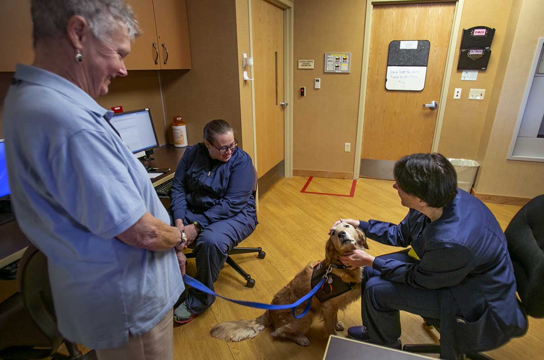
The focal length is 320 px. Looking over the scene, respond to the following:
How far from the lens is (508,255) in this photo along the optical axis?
1260 millimetres

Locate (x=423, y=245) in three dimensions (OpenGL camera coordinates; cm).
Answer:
(64, -28, -133)

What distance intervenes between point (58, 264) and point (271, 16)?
3.21 m

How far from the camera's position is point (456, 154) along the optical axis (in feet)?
12.3

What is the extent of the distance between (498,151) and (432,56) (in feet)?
4.13

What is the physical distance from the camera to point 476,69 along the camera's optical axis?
3369mm

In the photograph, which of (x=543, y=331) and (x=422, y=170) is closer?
(x=422, y=170)

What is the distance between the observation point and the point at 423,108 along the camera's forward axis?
148 inches

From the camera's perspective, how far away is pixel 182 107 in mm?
2926

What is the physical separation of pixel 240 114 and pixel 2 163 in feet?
5.42

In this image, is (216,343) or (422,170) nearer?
(422,170)

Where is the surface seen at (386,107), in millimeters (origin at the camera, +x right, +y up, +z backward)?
(1409, 898, -3883)

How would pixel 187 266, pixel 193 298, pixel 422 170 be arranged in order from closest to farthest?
1. pixel 422 170
2. pixel 193 298
3. pixel 187 266

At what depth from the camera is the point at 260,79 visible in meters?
3.23

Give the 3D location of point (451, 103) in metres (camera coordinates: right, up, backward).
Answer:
(2.04, 0.88, -3.59)

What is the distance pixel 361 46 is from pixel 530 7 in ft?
4.95

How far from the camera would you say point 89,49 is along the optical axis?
752 millimetres

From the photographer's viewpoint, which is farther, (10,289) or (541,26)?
(541,26)

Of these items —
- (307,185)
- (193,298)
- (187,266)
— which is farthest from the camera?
(307,185)

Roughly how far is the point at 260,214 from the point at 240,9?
6.13 feet

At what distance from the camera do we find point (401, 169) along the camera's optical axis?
125 centimetres

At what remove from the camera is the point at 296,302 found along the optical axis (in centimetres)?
148

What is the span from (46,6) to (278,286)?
1.94 meters
